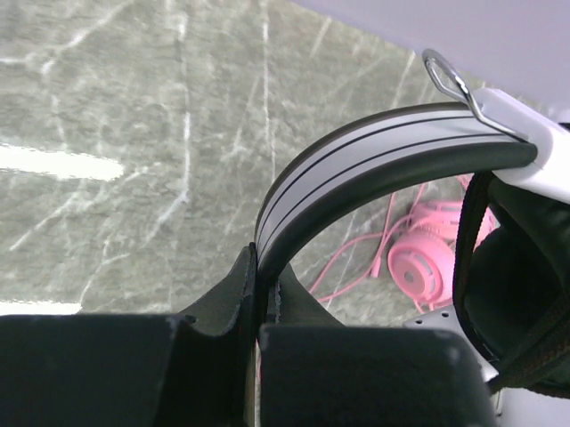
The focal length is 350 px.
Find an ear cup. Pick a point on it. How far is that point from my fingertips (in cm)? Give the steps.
Where the fingertips would meet: at (269, 257), depth ≈ 14.9 cm
Ear cup: at (420, 258), depth ≈ 46.3 cm
Ahead = object depth - fingertip depth = 46.3 - 14.9 = 31.4 cm
Right of the fingertips ≈ 18.8 cm
Down from the fingertips ≈ 3.9 cm
Total distance = √(ahead² + right² + down²) = √(31.4² + 18.8² + 3.9²) = 36.8 cm
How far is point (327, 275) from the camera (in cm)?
49.5
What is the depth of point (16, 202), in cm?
34.2
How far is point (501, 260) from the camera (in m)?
0.172
